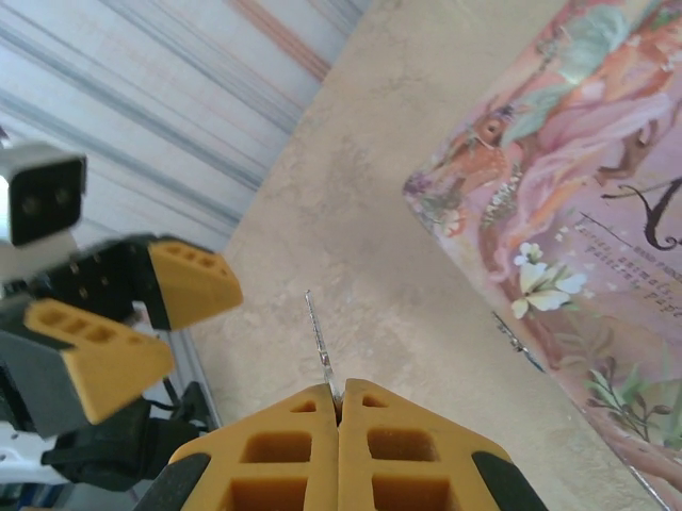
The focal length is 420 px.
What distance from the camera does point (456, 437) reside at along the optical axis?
68mm

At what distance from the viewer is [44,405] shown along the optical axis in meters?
0.18

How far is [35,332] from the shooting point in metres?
0.17

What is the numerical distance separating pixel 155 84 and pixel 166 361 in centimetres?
55.5

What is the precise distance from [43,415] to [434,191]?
0.754ft

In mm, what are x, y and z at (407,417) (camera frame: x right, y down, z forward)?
(12, 30, 75)

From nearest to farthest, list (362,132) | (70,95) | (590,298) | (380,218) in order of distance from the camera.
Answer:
(590,298), (380,218), (362,132), (70,95)

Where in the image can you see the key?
(321, 343)

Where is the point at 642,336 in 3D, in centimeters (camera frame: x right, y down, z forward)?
(11.0, 3.1, 15.1)

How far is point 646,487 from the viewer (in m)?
0.13

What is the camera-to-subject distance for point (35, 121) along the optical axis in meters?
0.56

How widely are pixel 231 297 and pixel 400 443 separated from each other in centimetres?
19.2

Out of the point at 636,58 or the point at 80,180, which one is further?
the point at 80,180

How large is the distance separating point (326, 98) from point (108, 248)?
0.46 m

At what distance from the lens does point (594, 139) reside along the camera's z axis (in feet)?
0.64

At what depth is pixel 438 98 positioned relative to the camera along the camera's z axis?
0.43m

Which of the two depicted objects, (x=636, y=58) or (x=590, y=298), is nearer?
(x=590, y=298)

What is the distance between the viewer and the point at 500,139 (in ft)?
0.77
